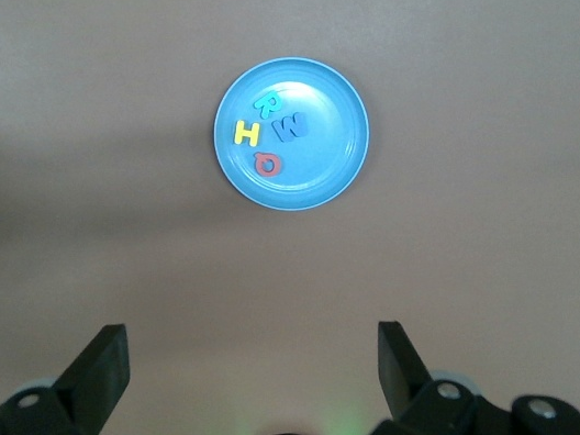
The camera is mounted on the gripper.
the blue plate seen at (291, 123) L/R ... right
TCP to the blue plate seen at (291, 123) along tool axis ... 400 mm
